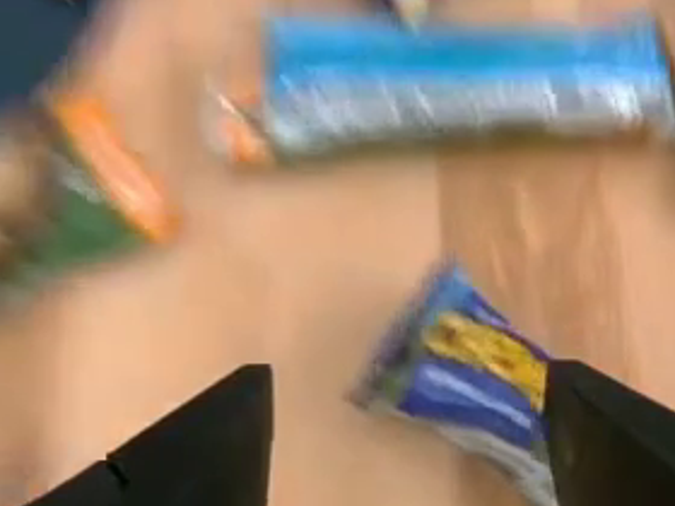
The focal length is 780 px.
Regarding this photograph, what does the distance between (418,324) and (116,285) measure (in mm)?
70

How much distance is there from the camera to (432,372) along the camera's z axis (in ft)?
0.534

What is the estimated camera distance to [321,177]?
0.199 metres

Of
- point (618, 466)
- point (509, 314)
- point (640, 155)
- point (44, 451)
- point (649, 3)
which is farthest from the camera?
point (649, 3)

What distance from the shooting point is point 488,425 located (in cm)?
16.2

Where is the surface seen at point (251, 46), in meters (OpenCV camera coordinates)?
(-0.023, -0.055, 0.209)

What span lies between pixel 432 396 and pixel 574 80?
0.095 m

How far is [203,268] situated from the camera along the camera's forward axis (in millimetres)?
186

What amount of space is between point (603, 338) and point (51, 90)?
5.97 inches

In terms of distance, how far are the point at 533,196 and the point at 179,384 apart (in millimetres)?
102

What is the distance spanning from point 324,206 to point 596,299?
7.2 cm

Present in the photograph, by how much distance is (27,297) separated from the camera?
176 mm

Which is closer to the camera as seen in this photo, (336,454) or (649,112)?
(336,454)

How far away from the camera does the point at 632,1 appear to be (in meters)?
0.238

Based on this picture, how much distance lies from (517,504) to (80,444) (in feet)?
0.315

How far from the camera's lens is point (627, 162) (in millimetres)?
214

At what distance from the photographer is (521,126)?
0.200 metres

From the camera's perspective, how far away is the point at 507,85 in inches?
7.81

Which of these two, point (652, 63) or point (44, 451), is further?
point (652, 63)

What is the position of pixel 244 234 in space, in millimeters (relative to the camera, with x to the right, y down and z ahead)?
(-23, -4, 191)

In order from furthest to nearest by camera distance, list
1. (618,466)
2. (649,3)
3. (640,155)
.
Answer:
(649,3) → (640,155) → (618,466)

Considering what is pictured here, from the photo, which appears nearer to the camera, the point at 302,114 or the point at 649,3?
the point at 302,114

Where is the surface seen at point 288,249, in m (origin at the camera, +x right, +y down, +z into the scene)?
(-0.012, -0.001, 0.190)
